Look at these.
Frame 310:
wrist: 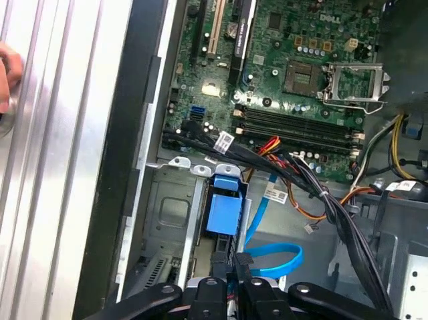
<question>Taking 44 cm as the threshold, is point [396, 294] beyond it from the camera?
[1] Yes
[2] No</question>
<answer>[2] No</answer>
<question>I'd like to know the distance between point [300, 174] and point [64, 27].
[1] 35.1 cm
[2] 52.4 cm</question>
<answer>[1] 35.1 cm</answer>
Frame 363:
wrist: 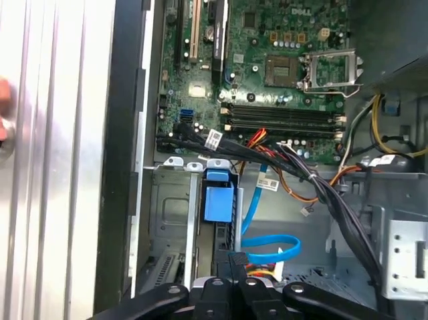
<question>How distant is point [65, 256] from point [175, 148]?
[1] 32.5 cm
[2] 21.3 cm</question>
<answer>[2] 21.3 cm</answer>
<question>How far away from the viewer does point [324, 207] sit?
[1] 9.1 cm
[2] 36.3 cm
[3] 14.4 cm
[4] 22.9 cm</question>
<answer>[2] 36.3 cm</answer>
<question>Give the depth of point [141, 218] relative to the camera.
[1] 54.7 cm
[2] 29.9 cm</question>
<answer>[2] 29.9 cm</answer>
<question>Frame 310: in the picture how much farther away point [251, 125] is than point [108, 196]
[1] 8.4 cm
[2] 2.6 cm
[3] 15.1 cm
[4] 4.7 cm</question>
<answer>[3] 15.1 cm</answer>
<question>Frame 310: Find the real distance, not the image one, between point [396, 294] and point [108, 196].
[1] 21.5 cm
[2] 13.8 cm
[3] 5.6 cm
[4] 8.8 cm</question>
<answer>[1] 21.5 cm</answer>
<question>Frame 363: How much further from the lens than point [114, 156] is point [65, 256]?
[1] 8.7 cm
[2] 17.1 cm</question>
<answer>[2] 17.1 cm</answer>
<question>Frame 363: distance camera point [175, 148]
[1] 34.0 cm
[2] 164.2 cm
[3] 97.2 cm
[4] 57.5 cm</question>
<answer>[1] 34.0 cm</answer>
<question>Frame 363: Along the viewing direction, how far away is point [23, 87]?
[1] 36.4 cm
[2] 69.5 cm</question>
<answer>[1] 36.4 cm</answer>
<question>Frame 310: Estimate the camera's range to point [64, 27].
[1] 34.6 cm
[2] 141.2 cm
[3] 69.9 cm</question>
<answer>[1] 34.6 cm</answer>
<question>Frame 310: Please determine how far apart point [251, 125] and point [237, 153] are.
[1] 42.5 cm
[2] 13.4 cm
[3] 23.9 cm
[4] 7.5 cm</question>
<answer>[4] 7.5 cm</answer>
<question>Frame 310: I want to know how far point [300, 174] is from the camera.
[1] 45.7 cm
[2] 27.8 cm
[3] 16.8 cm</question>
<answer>[2] 27.8 cm</answer>
